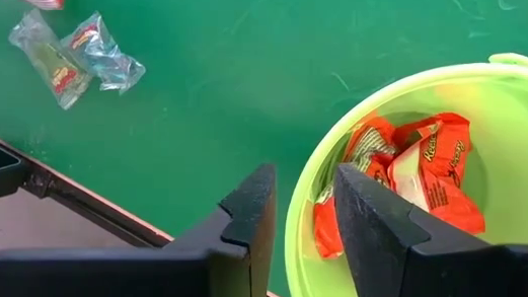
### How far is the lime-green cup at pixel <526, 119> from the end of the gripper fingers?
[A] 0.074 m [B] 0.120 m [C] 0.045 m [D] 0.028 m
B

